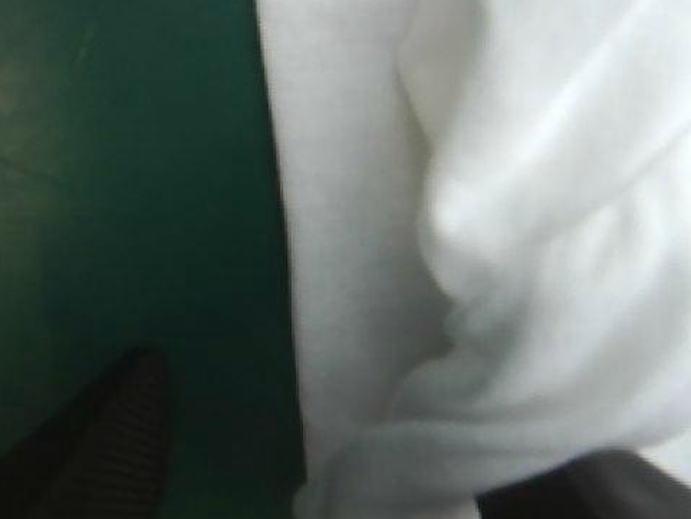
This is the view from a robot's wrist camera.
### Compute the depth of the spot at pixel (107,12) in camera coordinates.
approx. 4.0 inches

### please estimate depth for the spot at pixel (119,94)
approx. 4.2 inches

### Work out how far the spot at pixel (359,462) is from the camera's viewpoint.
approx. 4.5 inches

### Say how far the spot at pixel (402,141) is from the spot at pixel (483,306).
approx. 1.1 inches

